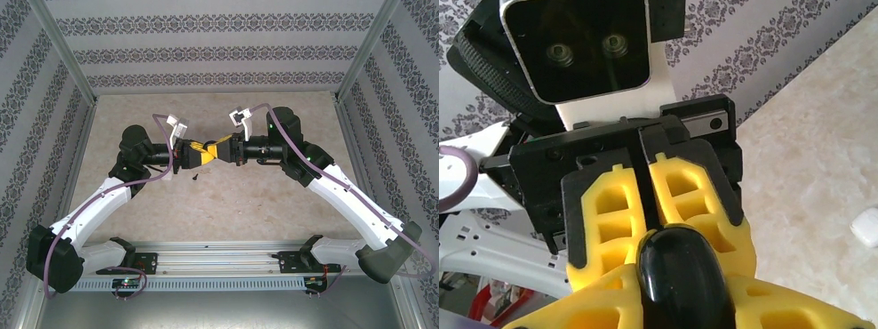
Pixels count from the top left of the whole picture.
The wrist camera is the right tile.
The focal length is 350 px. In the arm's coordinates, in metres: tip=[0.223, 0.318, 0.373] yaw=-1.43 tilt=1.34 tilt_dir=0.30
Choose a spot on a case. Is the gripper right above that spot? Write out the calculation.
Case: at (873, 226)
Spot straight below the gripper: (693, 289)
Gap right in the image ≈ 0.036 m
Gap up in the image ≈ 0.213 m
Image right, in the arm's axes = (cos(yaw), sin(yaw)) = (cos(-1.43), sin(-1.43)) = (0.140, -0.990)
Image up, in the arm's axes = (-sin(yaw), cos(yaw)) = (0.990, 0.140)
Move = gap right × image right + gap up × image up = 0.036 × (0.140, -0.990) + 0.213 × (0.990, 0.140) = (0.216, -0.006) m
Goal = tip + move = (0.223, 0.318) + (0.216, -0.006) = (0.439, 0.312) m
Length of the move = √(0.216² + (-0.006)²) = 0.216 m
Lined up (within 0.02 m)? 0.216 ≥ 0.02, so no
